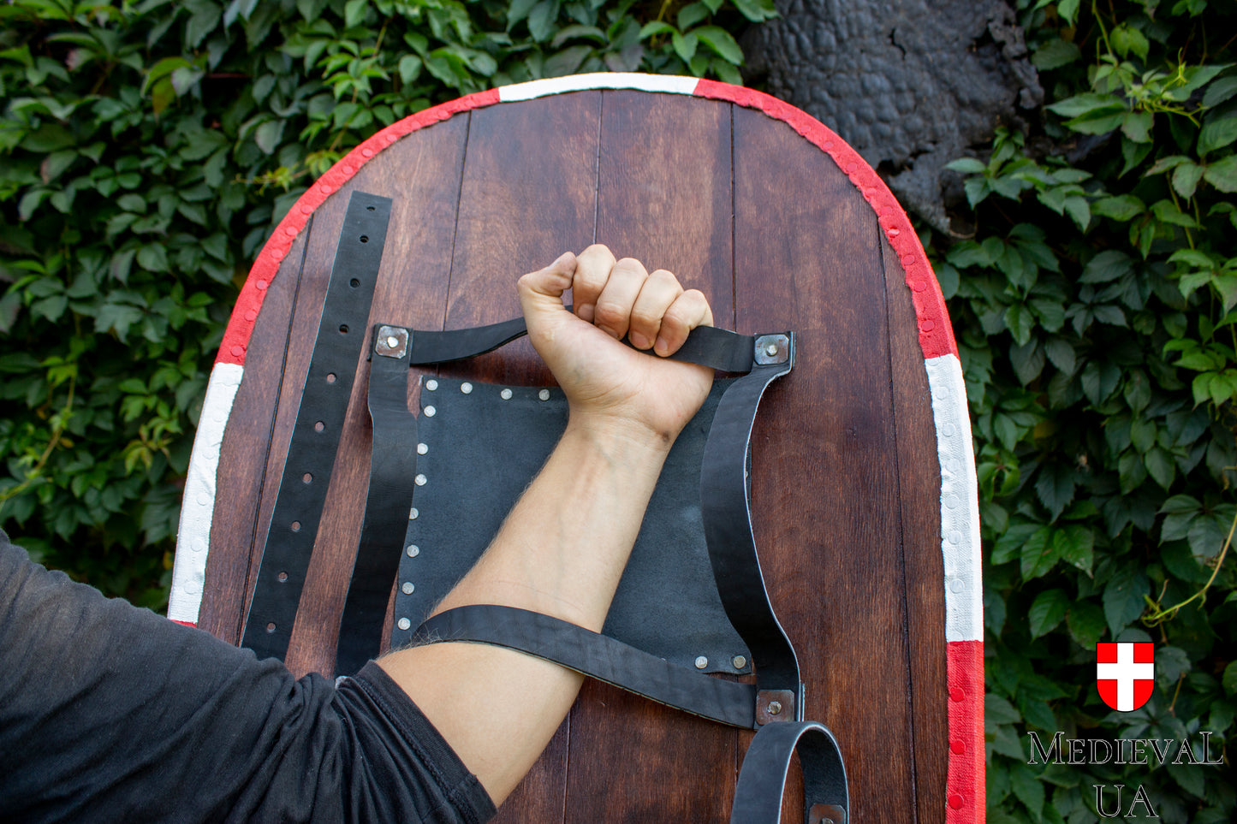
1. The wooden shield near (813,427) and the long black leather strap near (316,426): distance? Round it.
Close to 34 centimetres.
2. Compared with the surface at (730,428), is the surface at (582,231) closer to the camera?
No
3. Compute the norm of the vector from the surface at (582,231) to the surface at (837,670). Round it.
35 centimetres or so.
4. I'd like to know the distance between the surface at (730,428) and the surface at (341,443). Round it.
approx 27 centimetres
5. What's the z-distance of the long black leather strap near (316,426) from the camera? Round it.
64 centimetres or so.
